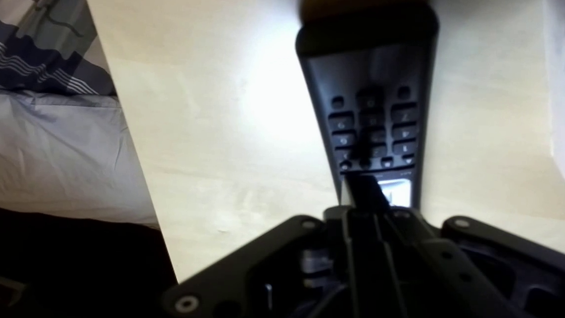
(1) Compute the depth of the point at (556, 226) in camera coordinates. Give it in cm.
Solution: 24.6 cm
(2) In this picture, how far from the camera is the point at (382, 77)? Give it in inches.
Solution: 5.2 in
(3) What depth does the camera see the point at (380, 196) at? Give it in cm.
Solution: 14.3 cm
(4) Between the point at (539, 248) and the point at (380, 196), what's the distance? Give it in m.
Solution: 0.054 m
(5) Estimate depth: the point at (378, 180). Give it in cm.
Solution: 17.5 cm
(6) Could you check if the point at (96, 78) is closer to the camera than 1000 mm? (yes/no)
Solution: Yes
